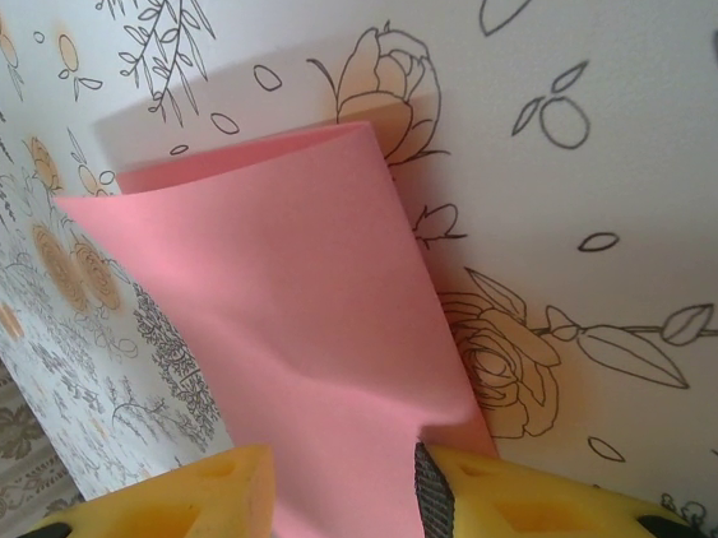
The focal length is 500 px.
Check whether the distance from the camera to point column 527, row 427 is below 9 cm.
yes
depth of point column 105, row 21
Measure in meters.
0.099
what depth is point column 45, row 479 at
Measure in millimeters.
595
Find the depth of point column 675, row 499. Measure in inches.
2.5
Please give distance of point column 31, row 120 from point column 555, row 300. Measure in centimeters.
16.0
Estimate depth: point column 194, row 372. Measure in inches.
5.9
